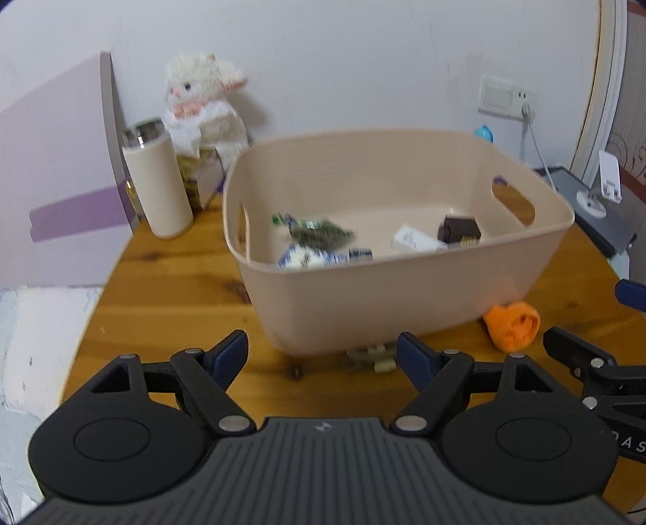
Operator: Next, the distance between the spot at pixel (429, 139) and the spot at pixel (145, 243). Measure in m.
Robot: 0.401 m
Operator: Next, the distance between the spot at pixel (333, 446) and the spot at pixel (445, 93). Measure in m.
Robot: 0.677 m
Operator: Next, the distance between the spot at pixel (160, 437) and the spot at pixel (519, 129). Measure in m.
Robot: 0.836 m
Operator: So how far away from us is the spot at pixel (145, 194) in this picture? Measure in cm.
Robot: 32.7 cm
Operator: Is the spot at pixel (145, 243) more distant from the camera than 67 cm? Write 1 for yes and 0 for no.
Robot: 0
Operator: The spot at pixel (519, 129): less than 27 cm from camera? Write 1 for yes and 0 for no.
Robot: 0
